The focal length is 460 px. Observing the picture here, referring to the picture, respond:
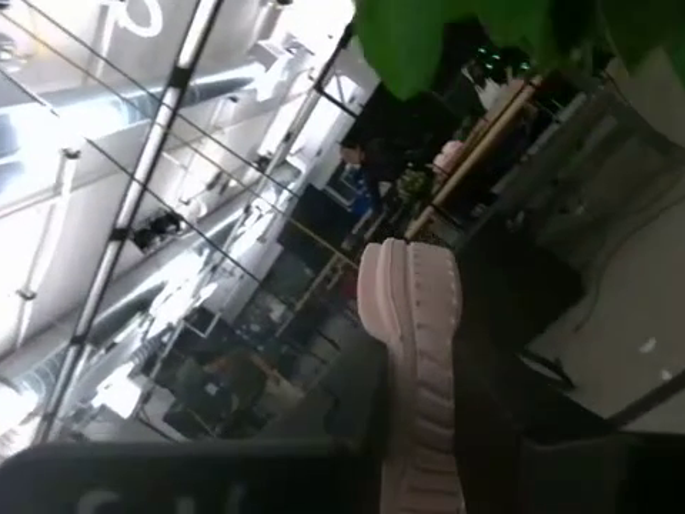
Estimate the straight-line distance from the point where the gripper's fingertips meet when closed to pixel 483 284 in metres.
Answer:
2.421

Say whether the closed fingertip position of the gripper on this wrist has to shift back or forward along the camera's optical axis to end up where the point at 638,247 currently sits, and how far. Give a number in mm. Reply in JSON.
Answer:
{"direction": "forward", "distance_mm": 2018}

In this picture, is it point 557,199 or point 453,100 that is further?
point 453,100

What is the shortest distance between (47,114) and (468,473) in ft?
11.931

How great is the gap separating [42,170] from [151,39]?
121.8 centimetres

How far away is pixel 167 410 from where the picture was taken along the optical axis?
470.8 cm

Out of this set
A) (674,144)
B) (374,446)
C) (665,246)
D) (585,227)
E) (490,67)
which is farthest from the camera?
(490,67)

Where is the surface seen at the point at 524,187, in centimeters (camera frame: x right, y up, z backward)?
(99.5, 37.8, -247.3)

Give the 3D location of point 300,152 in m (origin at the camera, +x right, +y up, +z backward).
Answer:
(-0.397, 1.009, -4.508)

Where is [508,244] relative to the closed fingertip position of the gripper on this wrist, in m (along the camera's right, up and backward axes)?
(0.839, 0.081, -2.226)

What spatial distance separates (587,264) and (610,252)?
0.502 ft

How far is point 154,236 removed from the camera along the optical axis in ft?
15.567

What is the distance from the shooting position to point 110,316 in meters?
4.760

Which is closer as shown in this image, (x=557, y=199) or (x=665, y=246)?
(x=665, y=246)

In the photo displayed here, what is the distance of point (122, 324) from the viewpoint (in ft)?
15.593

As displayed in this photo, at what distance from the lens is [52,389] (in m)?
4.444

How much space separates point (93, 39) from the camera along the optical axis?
2.963m

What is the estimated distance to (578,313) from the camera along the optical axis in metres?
2.219

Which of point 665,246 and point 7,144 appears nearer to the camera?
point 665,246

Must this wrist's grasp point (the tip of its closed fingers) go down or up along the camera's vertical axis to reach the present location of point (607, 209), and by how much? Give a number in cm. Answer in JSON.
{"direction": "up", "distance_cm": 29.8}

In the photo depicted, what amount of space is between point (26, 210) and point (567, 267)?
3753mm

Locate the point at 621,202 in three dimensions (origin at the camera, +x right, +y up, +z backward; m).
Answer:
(1.579, 0.311, -2.519)

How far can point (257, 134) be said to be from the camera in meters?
4.610

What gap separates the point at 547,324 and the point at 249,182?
3.193m

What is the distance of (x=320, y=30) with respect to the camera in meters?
4.522

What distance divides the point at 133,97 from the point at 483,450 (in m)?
3.753

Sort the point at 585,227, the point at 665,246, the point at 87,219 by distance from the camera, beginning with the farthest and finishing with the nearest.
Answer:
the point at 87,219
the point at 585,227
the point at 665,246
